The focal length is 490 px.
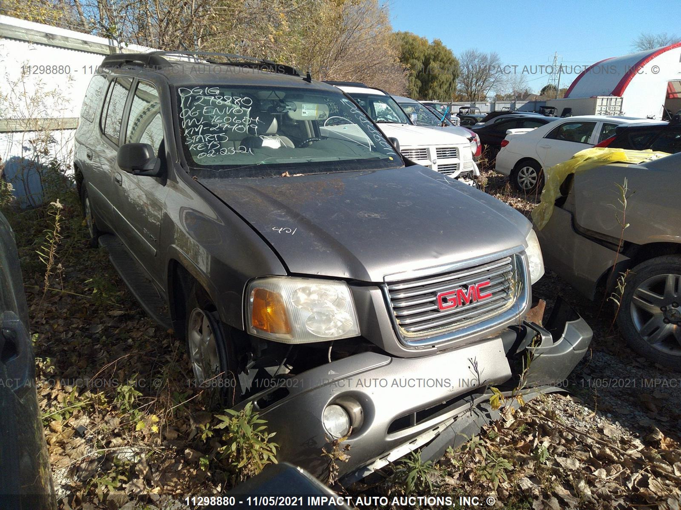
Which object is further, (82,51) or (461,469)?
(82,51)

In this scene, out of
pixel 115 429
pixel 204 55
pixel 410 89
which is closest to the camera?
pixel 115 429

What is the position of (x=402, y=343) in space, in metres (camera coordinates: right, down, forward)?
(0.28, 0.40, 2.22)

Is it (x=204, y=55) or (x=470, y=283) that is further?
(x=204, y=55)

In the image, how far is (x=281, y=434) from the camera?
6.84ft

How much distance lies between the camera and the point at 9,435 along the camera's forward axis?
4.15 feet

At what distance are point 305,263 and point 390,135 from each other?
596cm

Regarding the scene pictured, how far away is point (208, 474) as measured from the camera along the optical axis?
2.47 metres

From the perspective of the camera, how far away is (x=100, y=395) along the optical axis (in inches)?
119

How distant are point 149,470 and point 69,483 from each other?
388 mm

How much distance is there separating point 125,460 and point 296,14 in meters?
15.5

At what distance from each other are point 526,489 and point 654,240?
2.04m

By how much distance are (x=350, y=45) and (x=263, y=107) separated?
20863 mm

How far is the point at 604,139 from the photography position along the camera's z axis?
898 cm

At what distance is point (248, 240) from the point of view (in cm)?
230

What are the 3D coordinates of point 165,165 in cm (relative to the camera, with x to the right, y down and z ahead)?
(-111, -57, 309)

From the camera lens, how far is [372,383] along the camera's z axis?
2.11 meters

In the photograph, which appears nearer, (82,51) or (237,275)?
(237,275)

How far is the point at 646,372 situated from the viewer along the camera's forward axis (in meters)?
3.52

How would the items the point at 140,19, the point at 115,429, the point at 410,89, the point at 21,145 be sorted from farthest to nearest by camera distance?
1. the point at 410,89
2. the point at 140,19
3. the point at 21,145
4. the point at 115,429

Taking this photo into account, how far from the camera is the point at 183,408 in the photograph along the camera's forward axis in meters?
2.83

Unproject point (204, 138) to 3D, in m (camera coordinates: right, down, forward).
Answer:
(-0.90, -0.77, 3.22)

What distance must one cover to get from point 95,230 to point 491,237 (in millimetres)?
4470
